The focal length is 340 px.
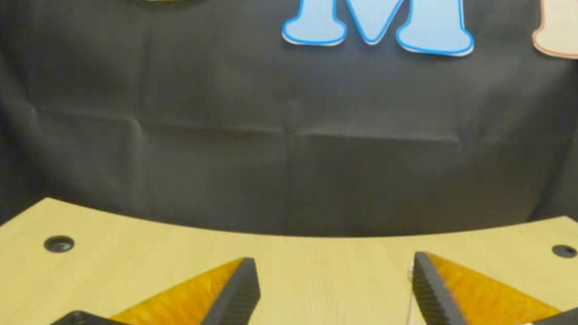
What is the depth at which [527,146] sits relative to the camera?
2.051ft

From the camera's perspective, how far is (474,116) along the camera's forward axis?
2.026 ft

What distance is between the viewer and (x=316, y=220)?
2.354 ft

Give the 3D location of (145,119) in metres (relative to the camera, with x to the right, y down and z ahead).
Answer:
(-0.324, -0.096, 0.682)

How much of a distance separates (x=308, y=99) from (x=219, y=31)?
255 millimetres

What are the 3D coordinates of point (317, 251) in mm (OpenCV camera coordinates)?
(47, 186, 578)

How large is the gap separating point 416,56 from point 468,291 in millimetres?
615

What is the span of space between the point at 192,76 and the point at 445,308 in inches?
26.43

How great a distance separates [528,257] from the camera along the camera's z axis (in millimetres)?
485

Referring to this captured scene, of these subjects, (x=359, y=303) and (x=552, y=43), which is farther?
(x=552, y=43)

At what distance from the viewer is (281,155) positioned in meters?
0.683

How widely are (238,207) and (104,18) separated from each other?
0.593 metres

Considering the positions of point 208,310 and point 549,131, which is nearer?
point 208,310

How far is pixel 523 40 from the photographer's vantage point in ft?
1.812

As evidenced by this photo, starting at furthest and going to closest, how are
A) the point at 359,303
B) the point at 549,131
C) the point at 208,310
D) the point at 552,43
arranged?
1. the point at 549,131
2. the point at 552,43
3. the point at 359,303
4. the point at 208,310

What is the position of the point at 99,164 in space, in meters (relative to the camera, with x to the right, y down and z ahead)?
(-0.463, 0.026, 0.707)

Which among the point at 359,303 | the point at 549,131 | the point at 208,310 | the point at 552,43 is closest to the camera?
the point at 208,310

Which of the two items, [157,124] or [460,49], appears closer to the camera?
[460,49]

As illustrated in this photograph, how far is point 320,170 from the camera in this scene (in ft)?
2.244

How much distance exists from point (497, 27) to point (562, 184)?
497 millimetres

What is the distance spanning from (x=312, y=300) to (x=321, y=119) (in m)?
0.397

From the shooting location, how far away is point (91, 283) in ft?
1.320

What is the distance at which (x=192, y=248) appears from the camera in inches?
21.95
